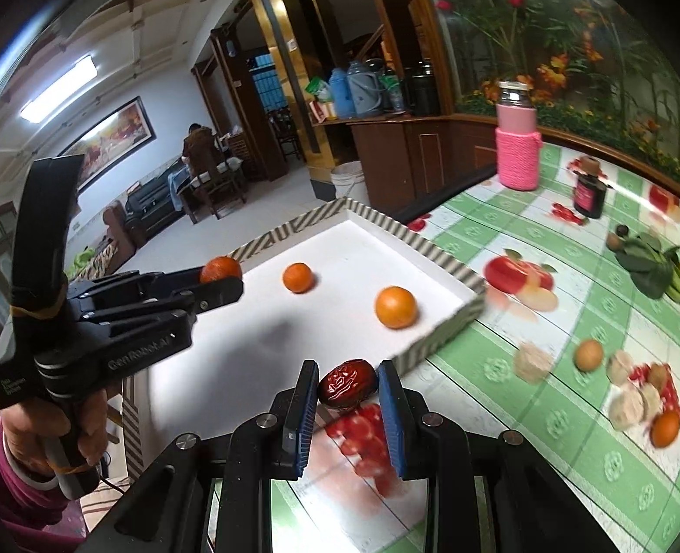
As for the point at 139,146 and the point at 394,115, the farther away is the point at 139,146.
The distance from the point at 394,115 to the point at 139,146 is 178.3 inches.
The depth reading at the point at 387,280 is 10.4 inches.
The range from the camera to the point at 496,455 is 2.2 inches.
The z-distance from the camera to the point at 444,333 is 7.3 inches.
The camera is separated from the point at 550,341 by 6.8 inches.
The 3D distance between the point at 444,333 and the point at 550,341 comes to 4.1 inches.
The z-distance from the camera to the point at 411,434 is 2.7 inches.
